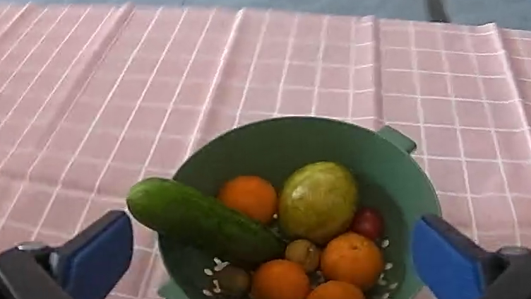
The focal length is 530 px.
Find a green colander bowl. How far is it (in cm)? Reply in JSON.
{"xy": [272, 150], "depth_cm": 41.2}
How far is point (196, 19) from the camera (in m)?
0.68
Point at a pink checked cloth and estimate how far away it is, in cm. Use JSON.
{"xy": [99, 99], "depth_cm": 55.5}
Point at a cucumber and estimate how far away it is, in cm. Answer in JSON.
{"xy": [182, 213], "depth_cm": 30.8}
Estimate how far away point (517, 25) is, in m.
1.42
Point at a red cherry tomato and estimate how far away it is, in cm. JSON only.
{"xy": [366, 223], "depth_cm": 38.9}
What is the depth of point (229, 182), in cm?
39.3
